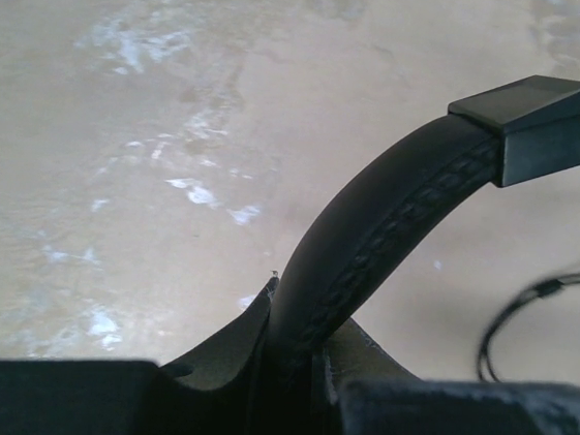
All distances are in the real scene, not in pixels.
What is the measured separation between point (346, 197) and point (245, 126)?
26.0 centimetres

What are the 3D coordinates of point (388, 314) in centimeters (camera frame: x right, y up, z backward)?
(7.9, -7.8, -35.2)

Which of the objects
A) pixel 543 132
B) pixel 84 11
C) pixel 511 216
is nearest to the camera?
pixel 543 132

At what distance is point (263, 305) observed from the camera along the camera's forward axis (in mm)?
119

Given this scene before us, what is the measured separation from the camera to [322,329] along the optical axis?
0.286 feet

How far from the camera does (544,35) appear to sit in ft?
1.105

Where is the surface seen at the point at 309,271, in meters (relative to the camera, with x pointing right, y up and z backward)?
(0.004, -0.010, -0.087)

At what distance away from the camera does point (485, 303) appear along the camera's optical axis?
354 mm

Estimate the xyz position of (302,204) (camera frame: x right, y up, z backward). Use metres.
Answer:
(0.010, 0.010, -0.343)

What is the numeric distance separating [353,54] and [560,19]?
0.570 feet

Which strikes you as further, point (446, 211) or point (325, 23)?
point (325, 23)

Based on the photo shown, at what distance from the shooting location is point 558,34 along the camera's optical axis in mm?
337

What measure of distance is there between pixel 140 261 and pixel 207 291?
54mm

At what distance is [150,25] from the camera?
32.8cm

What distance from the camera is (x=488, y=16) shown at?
33.5 centimetres

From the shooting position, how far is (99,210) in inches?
13.33

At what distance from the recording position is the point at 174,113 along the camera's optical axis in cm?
33.4

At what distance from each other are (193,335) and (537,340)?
0.282 m

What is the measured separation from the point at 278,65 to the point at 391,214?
280 millimetres

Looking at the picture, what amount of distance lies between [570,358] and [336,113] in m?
0.287

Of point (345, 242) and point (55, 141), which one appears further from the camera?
point (55, 141)

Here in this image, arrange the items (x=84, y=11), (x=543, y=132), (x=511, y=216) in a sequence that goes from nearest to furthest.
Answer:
(x=543, y=132), (x=84, y=11), (x=511, y=216)

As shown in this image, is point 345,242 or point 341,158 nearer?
point 345,242
